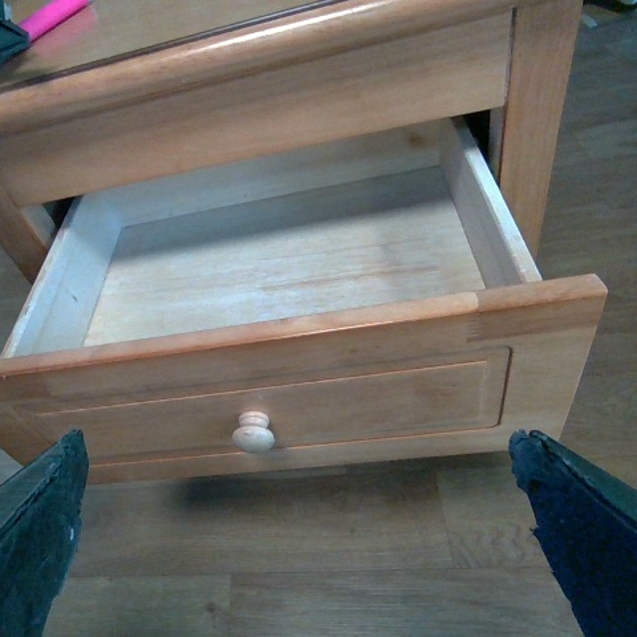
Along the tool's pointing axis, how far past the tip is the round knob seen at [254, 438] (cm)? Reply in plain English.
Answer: Projected onto the approach axis, the distance from the fingertips to the round knob seen at [254, 438] comes to 15.6 cm.
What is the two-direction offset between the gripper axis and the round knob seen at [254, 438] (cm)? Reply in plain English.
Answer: To line the gripper up with the round knob seen at [254, 438] in its own frame, it should move 0.7 cm left and 14.0 cm down.
